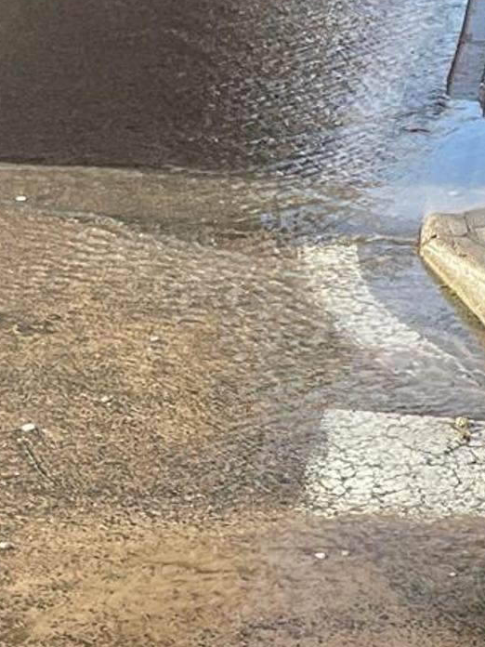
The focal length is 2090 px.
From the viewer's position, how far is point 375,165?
6.71 meters

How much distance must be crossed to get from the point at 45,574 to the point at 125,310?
1509 mm

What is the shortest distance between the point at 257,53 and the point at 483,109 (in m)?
1.22

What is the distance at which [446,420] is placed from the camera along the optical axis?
15.7ft

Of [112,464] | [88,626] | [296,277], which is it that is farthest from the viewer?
[296,277]

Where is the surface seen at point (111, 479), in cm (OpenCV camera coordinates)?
(-28, 33, 445)

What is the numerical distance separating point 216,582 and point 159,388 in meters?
1.01

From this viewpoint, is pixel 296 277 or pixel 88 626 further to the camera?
pixel 296 277

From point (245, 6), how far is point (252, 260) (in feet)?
10.8

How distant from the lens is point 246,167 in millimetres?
6697

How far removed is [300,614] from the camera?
3883mm

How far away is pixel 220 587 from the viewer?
398 cm

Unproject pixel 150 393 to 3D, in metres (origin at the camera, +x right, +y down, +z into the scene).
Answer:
(-0.21, 0.16, 4.90)

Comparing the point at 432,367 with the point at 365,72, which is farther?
the point at 365,72

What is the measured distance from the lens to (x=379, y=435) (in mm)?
4714

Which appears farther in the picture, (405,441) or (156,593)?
(405,441)

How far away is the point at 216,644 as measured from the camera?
12.3 feet

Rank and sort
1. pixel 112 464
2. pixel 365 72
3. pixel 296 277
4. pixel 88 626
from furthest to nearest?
1. pixel 365 72
2. pixel 296 277
3. pixel 112 464
4. pixel 88 626

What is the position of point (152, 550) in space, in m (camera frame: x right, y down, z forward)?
(-0.18, 0.44, 4.12)

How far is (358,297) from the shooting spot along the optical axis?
5.59 metres

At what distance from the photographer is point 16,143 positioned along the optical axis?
22.7ft

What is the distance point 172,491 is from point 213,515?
145mm

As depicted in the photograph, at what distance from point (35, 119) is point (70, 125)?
0.14m
